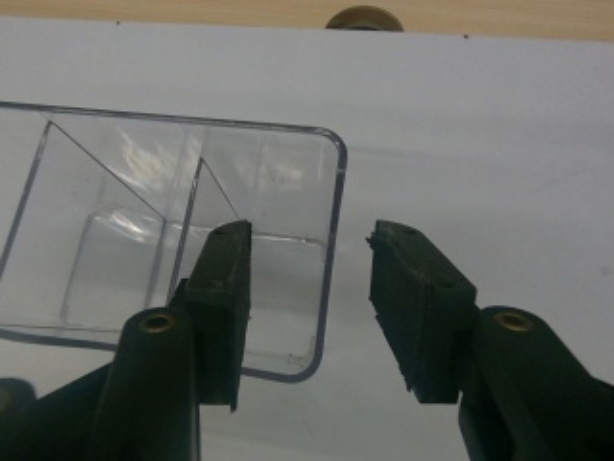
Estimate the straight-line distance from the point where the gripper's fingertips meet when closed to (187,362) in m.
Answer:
0.057

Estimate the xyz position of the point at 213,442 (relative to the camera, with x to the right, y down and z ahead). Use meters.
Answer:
(-0.040, 0.091, 0.176)

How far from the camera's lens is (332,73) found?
222 millimetres

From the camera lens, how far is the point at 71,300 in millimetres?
195

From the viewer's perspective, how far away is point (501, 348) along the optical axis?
0.065m

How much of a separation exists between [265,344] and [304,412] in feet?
0.107

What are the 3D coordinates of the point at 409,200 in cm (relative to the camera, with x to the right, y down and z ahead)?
(4.8, -1.4, 20.2)

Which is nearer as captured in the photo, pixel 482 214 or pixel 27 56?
pixel 482 214

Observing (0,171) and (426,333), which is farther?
(0,171)

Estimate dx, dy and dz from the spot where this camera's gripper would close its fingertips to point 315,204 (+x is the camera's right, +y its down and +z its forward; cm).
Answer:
(0.4, -1.9, 9.0)

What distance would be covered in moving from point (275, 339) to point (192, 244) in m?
0.060

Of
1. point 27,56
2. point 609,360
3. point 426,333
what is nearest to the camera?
point 426,333

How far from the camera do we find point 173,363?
60 millimetres

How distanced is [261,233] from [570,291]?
139mm

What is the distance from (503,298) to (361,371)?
7.0cm

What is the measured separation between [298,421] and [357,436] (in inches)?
1.00

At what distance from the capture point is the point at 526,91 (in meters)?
0.214

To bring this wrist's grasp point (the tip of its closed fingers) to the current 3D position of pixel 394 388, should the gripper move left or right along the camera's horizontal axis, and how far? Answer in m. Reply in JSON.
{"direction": "right", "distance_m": 0.037}

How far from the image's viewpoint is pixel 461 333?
7.5 centimetres

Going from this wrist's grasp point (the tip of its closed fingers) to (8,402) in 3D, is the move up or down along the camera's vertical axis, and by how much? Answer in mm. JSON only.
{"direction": "down", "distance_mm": 17}

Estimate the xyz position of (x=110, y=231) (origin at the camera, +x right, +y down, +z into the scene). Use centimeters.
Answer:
(-10.0, 0.0, 20.4)

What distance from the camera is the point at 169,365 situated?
5.9cm

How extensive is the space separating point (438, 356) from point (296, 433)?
0.399ft

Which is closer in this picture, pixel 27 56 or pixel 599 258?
pixel 599 258

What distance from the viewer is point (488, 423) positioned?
65 millimetres

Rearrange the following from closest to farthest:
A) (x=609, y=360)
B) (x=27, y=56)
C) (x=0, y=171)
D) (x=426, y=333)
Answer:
(x=426, y=333) < (x=609, y=360) < (x=0, y=171) < (x=27, y=56)

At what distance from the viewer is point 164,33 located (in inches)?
9.27
